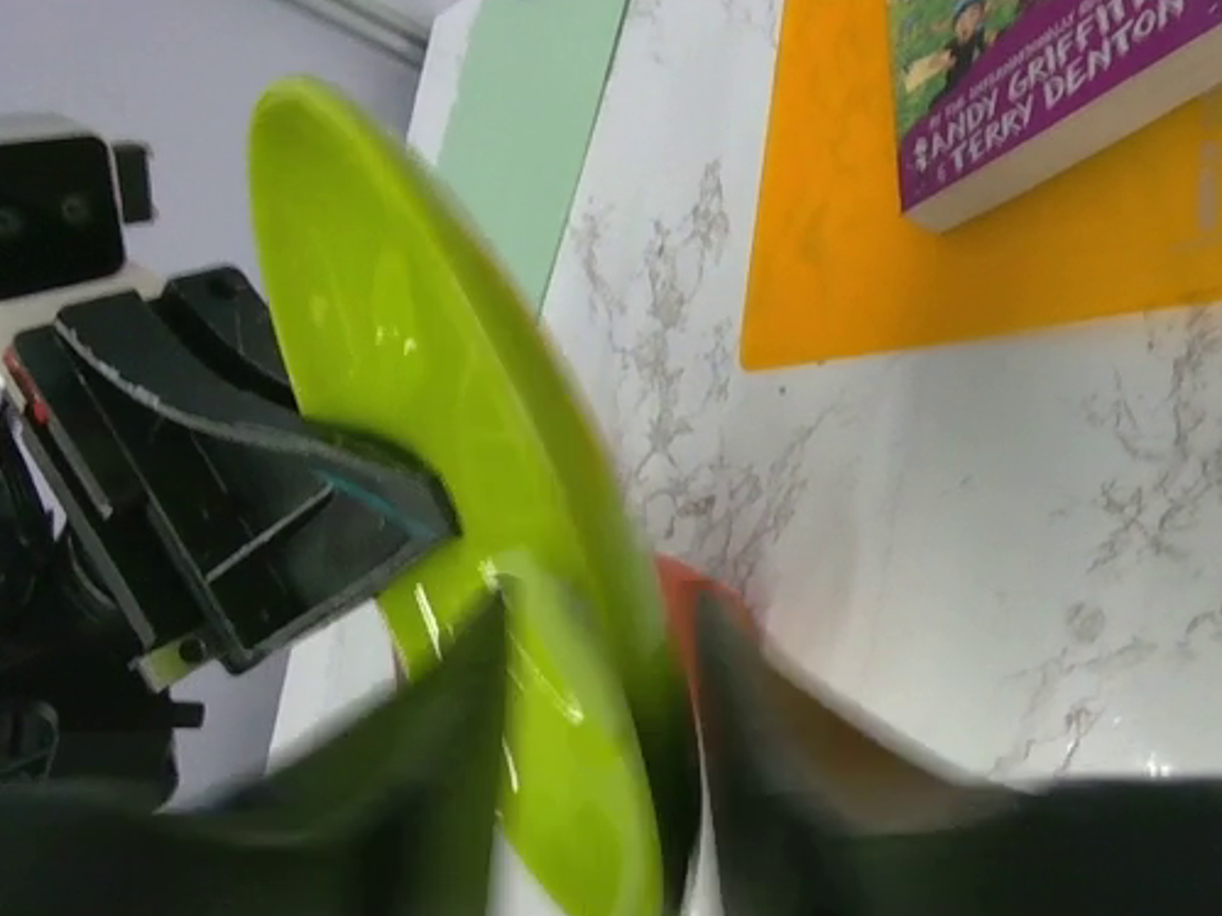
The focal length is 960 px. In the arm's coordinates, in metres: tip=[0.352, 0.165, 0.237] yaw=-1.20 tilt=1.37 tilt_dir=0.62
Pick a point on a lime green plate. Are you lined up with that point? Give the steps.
Lime green plate: at (412, 344)
Going straight down, the gripper lands at: (1175, 723)
Gap right in the image ≈ -0.033 m
Gap up in the image ≈ 0.055 m
Image right, in the arm's axes = (cos(yaw), sin(yaw)) = (cos(-1.20), sin(-1.20)) = (0.362, -0.932)
Image up, in the arm's axes = (-sin(yaw), cos(yaw)) = (0.932, 0.362)
Move = gap right × image right + gap up × image up = -0.033 × (0.362, -0.932) + 0.055 × (0.932, 0.362) = (0.039, 0.051) m
Goal = tip + move = (0.352, 0.165) + (0.039, 0.051) = (0.391, 0.216) m
Length of the move = √(0.039² + 0.051²) = 0.064 m
Lined up (within 0.02 m)? 0.064 ≥ 0.02, so no
